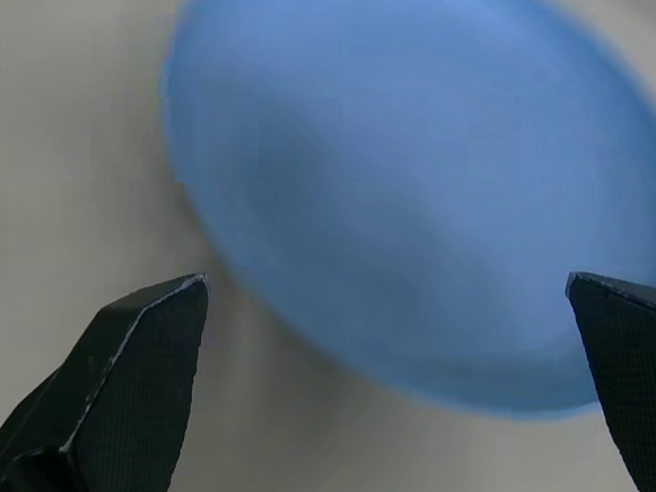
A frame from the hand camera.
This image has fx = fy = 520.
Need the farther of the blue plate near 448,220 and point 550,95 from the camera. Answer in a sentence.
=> Point 550,95 lies farther out.
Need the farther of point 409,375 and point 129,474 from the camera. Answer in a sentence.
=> Point 409,375 lies farther out.
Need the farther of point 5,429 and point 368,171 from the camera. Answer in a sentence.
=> Point 368,171 lies farther out.
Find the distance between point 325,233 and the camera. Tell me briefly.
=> 5.7 inches.
